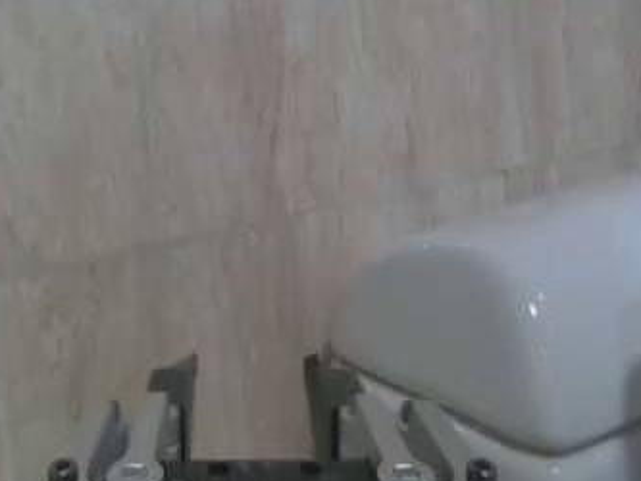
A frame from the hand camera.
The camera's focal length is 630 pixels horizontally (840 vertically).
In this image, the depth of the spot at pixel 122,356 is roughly 0.328 metres.
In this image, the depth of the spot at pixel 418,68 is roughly 0.450 metres.
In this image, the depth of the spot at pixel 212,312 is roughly 0.358 metres.
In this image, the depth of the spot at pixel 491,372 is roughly 0.276 metres.
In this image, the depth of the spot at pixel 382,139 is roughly 0.432 metres.
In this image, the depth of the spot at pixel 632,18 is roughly 0.600 metres.
